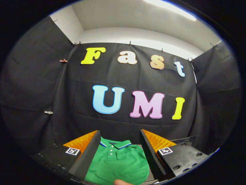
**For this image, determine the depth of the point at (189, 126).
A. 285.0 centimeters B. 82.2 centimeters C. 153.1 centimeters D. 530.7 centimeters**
B

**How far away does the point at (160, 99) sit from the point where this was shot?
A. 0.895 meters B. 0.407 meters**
A

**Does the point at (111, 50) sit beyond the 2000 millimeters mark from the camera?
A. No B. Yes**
A

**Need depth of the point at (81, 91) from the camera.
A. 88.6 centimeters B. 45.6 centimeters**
A

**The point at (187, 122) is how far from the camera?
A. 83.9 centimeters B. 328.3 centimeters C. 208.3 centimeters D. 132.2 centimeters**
A

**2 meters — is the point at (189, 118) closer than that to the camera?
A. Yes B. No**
A

